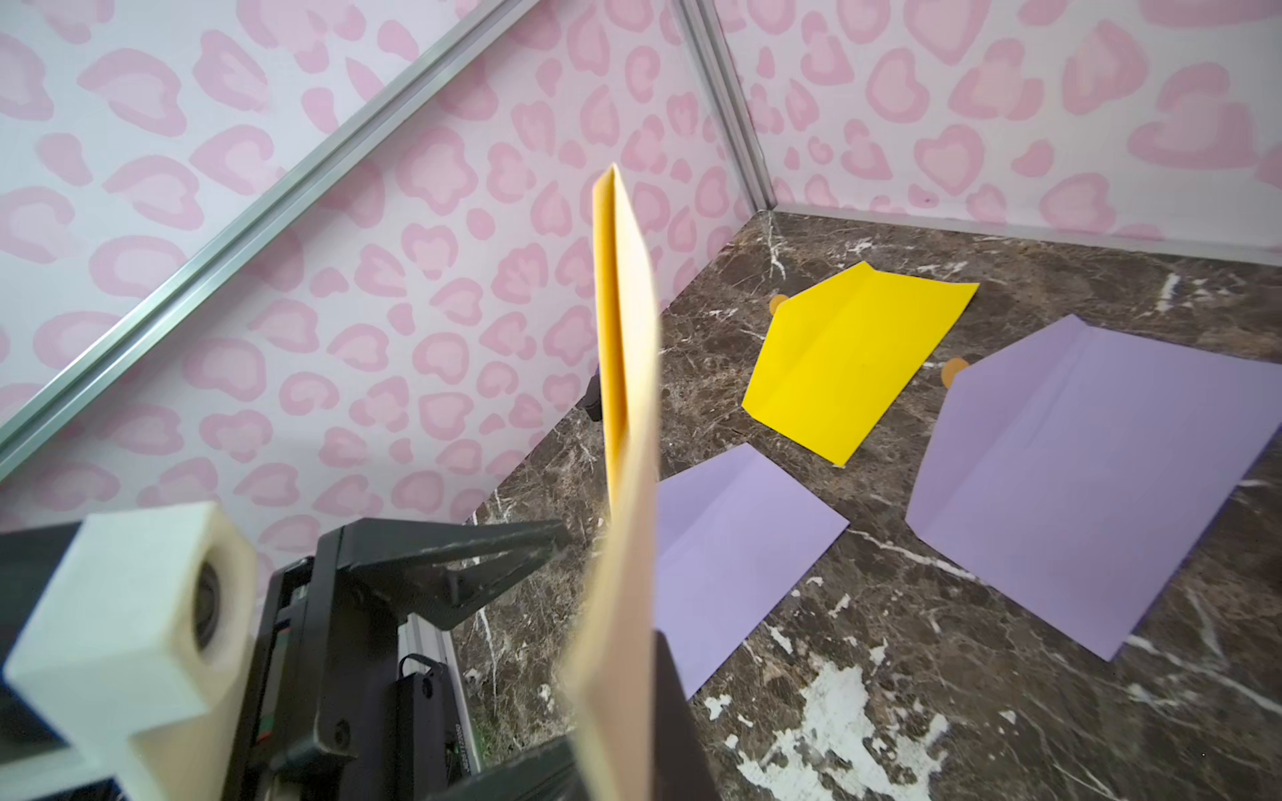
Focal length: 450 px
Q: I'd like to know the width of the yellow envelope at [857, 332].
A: Around 5.7 in.
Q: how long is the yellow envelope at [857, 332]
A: Around 8.3 in.
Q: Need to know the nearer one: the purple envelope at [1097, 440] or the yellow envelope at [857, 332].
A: The purple envelope.
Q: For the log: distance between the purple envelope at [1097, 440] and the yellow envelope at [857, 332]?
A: Around 8.2 in.
